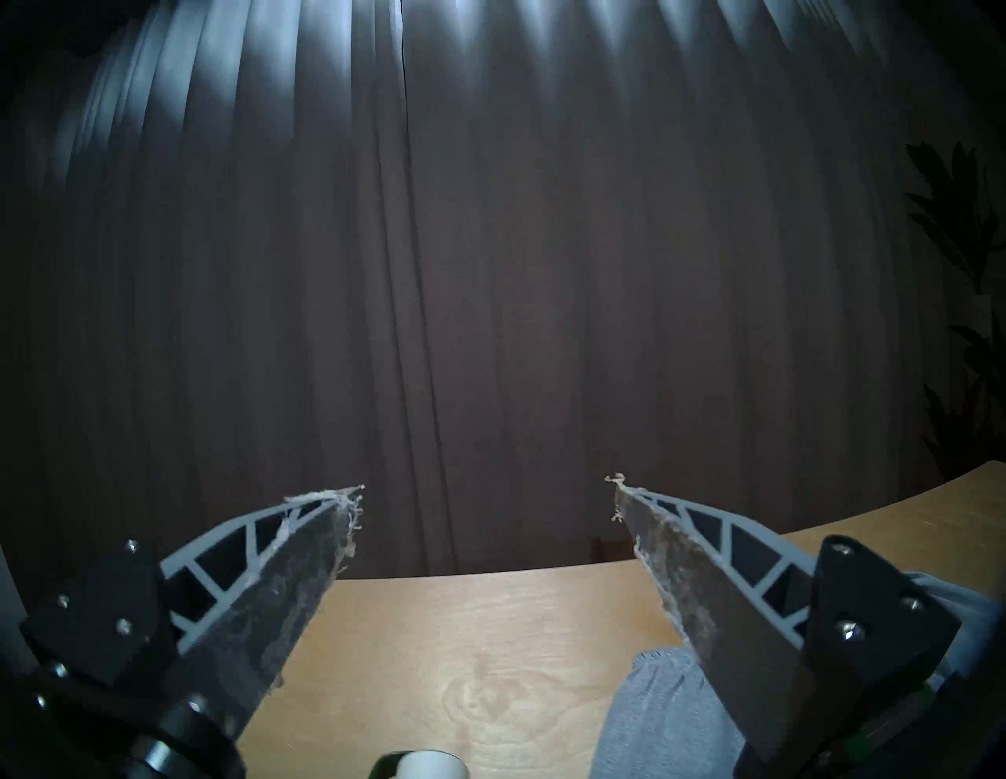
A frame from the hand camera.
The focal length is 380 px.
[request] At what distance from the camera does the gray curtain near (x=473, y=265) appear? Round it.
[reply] approx. 105 centimeters
